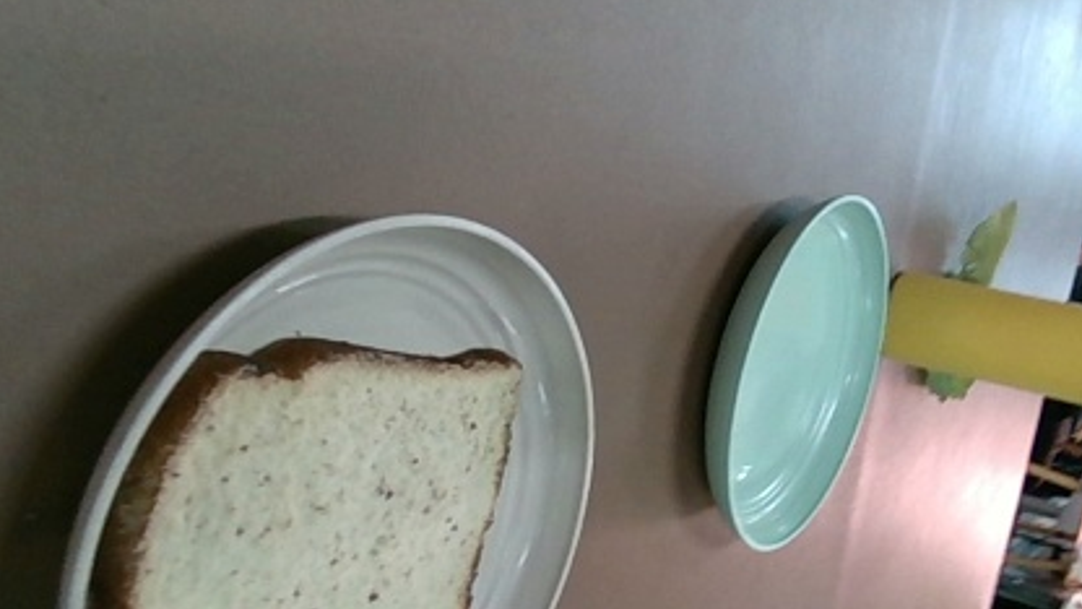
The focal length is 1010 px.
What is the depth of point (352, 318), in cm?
28.7
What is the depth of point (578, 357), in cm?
35.1
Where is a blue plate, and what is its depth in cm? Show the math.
Pixel: (797, 365)
Opposite edges: (746, 541), (845, 195)
Apparent size = √((845 − 746)² + (541 − 195)²) = 360 px
Physical size ≈ 19.2 cm
Depth = focal length × physical size ÷ apparent size = 1010 × 19.2 ÷ 360 = 53.9 cm
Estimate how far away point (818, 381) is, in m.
0.613
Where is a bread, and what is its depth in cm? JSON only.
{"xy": [305, 500], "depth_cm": 27.3}
